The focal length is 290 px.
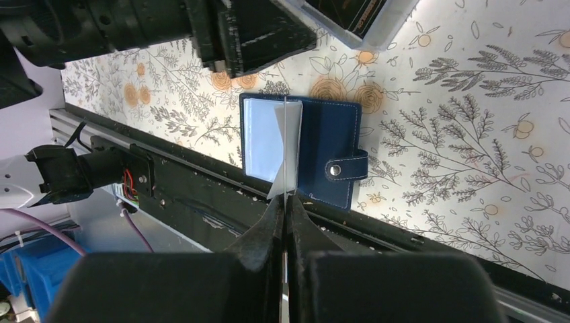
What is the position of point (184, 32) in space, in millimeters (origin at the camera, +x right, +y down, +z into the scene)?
(-74, -95, 207)

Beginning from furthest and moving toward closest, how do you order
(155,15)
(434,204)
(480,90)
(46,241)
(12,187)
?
(46,241) → (12,187) → (434,204) → (480,90) → (155,15)

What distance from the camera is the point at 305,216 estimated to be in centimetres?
11.2

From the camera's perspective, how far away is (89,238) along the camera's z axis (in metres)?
0.739

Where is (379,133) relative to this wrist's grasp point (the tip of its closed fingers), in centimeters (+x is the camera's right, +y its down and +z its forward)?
(8.6, -4.7, 12.2)

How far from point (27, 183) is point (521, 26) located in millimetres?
567

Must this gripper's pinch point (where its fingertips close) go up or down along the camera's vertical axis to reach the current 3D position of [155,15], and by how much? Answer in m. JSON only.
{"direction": "up", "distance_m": 0.117}

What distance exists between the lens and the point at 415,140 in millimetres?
256

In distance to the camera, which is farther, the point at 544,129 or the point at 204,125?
the point at 204,125

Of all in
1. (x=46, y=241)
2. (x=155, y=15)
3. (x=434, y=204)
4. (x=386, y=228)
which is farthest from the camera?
(x=46, y=241)

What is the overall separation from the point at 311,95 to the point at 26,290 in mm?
999

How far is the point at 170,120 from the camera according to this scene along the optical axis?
438 mm

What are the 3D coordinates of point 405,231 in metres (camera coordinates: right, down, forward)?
(0.115, 0.065, 0.282)

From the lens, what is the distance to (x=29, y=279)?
0.713 meters

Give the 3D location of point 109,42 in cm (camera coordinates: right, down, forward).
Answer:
(-11.9, -8.2, 19.2)

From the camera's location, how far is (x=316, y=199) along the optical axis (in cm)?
30.4

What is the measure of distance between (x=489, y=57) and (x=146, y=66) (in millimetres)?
436

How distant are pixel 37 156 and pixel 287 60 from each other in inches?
15.27

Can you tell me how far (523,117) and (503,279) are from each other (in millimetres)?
137

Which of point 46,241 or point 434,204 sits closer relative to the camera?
point 434,204

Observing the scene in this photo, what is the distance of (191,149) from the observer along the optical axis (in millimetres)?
427

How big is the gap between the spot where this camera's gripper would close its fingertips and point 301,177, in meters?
0.165

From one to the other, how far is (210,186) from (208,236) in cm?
8.4

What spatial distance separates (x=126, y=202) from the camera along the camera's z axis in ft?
1.879

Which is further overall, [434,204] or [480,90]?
[434,204]

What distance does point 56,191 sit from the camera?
42.4cm

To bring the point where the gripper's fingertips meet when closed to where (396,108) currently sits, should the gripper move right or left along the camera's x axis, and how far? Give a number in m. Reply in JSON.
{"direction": "right", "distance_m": 0.098}
